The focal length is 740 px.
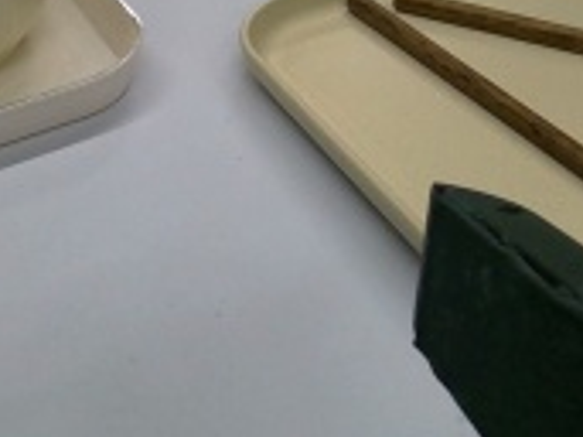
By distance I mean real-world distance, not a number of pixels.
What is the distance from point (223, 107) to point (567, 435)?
0.601ft

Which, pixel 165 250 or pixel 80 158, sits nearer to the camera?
pixel 165 250

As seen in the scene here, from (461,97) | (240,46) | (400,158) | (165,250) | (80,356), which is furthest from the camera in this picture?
(240,46)

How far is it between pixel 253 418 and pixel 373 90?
0.413 feet

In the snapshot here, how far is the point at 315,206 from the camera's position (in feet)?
0.706

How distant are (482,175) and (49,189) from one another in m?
0.125

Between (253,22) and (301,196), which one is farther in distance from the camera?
(253,22)

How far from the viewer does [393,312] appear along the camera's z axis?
188 millimetres

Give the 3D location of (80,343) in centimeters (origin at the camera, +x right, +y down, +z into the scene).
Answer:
(-5.2, 3.1, 17.9)

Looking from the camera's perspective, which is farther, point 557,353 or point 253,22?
point 253,22

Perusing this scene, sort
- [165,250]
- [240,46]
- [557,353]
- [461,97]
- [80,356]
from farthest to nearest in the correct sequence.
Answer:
1. [240,46]
2. [461,97]
3. [165,250]
4. [80,356]
5. [557,353]

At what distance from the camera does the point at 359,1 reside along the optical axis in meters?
0.280

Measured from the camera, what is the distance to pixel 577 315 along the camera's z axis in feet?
0.269

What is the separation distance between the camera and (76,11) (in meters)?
0.293

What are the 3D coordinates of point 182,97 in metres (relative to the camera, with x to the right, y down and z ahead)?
(-0.038, -0.042, 0.254)

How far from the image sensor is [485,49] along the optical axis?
26.9 centimetres

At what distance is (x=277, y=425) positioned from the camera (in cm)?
16.5

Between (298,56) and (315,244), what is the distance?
90mm

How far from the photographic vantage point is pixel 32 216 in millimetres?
211

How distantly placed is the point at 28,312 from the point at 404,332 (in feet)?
0.305

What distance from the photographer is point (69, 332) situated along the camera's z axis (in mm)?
181

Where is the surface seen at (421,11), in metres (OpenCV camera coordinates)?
(0.045, -0.075, 0.284)

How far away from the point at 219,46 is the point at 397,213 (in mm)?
114
